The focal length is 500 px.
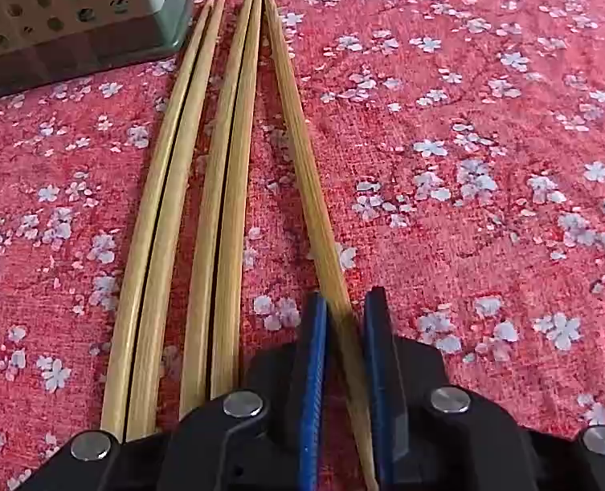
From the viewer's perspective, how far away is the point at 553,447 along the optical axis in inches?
2.73

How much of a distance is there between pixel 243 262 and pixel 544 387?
0.09 meters

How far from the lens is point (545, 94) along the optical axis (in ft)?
0.56

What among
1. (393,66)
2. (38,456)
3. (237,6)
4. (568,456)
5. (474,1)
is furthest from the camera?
(237,6)

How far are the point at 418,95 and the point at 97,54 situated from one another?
0.508 feet

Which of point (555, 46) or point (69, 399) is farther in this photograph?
point (555, 46)

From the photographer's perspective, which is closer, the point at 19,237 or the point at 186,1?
the point at 19,237

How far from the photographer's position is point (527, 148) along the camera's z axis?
0.509ft

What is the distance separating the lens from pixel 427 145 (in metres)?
0.16

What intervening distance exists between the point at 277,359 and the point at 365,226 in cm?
6.3

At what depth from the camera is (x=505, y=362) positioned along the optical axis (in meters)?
0.12

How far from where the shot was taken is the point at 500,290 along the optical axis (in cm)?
13.0

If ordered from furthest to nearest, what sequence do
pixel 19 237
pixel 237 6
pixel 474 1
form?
1. pixel 237 6
2. pixel 474 1
3. pixel 19 237

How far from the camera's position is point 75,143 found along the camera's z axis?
0.636ft

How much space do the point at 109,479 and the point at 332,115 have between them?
147 mm

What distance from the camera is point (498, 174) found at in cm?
15.2

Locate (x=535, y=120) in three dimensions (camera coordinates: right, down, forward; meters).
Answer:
(0.085, -0.044, 0.163)

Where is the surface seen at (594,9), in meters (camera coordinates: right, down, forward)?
(0.147, -0.117, 0.198)

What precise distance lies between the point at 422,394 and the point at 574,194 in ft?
0.33

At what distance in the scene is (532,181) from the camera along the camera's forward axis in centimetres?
14.8

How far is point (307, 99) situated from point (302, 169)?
4.0 centimetres

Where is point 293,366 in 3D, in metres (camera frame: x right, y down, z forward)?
(-0.002, 0.023, 0.093)

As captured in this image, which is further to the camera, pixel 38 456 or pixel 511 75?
pixel 511 75
